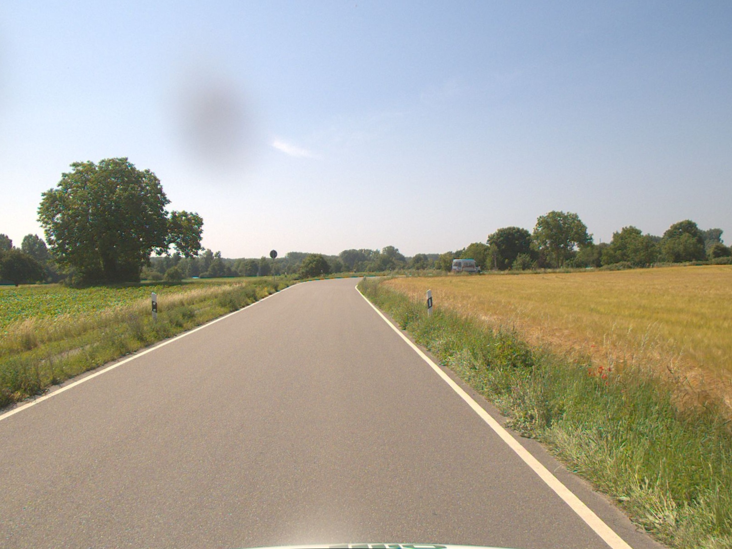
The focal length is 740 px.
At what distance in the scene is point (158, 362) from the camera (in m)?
12.9

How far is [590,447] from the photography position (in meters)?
6.02

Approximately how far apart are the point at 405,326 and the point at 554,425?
12981 mm

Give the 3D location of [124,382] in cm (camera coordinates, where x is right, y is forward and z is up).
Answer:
(-348, 1058, -149)

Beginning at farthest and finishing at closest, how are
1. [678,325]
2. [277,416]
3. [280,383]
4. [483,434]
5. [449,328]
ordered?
[678,325]
[449,328]
[280,383]
[277,416]
[483,434]

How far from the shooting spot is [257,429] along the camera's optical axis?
7207 mm

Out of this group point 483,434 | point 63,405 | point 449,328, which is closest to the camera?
point 483,434

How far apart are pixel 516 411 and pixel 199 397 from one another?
389 centimetres

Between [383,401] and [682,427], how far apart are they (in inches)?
135

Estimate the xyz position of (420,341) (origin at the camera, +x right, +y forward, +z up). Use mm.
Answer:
(1176, 16144, -1402)

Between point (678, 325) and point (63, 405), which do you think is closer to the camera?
point (63, 405)

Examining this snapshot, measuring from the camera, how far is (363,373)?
36.7 feet

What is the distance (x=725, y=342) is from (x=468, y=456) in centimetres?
922

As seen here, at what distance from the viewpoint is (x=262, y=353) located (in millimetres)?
13968

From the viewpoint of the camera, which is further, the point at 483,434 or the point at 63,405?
the point at 63,405

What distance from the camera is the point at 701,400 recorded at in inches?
302

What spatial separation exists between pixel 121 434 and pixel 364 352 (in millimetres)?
7416

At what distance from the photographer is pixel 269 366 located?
12.0 metres

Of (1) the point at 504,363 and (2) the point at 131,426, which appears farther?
(1) the point at 504,363

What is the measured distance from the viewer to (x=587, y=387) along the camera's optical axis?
805cm

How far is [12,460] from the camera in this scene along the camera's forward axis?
630cm

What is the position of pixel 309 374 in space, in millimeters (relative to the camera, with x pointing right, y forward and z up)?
(-839, 10964, -1424)

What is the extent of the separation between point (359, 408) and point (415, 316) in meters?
11.4
